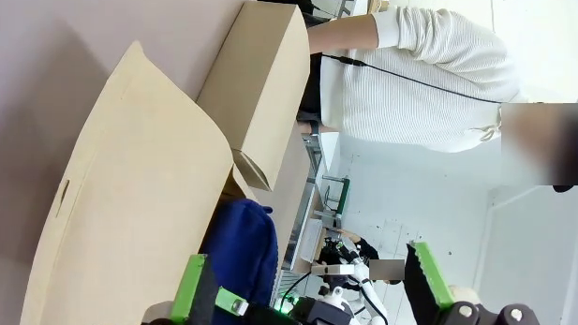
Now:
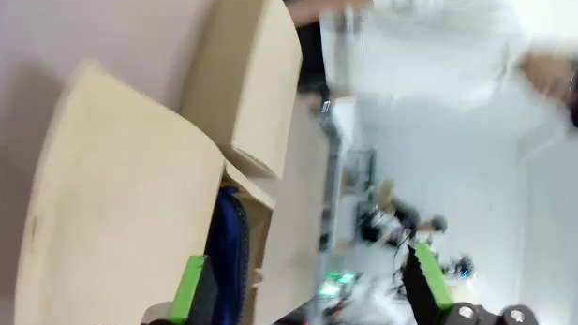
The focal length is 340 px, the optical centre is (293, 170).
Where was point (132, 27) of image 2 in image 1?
[170, 19]
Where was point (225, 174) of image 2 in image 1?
[230, 177]
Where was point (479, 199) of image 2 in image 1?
[441, 243]
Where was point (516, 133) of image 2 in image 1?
[488, 184]
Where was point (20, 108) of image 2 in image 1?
[56, 72]
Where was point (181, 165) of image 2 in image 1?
[199, 160]
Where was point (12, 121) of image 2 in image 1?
[47, 83]
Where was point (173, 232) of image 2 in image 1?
[180, 223]
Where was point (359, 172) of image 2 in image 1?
[328, 199]
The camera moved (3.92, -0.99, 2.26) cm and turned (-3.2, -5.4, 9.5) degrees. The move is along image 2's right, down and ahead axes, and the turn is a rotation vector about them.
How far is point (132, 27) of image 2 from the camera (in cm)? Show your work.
Same point in image 1: (170, 19)
Lens distortion: too large to triangulate
Depth by eye: about 30.6 cm
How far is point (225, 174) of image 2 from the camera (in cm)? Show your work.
Same point in image 1: (230, 177)
Lens distortion: small
Without the rotation = (230, 177) rotated by (3.2, 5.4, -9.5) degrees = (263, 166)
Parallax in x = 263 - 225 = 38 px
Pixels from centre = 263 - 293 = -30 px
Depth = (focal length * move right - pixels from centre * move ahead) / parallax = (340 * 3.92 - (-30) * 2.26) / 38 = (1332.8 - (-67.8)) / 38 = 1400.6 / 38 = 36.9 cm
